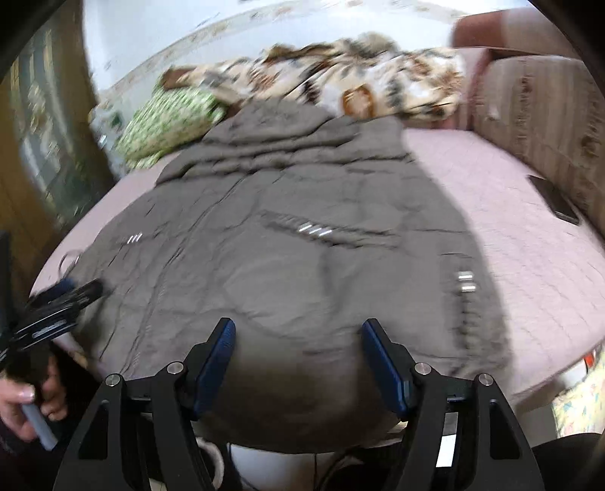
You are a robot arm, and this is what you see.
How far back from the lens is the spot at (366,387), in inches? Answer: Roughly 4.1 in.
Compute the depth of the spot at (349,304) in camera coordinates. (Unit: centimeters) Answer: It's about 14.3 cm away.
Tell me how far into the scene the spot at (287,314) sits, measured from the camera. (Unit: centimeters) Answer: I'd say 14.7 cm.
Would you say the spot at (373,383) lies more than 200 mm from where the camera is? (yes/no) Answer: no
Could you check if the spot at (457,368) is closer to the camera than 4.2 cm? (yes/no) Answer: no
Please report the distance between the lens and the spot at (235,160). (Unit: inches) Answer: 14.5 in from the camera.
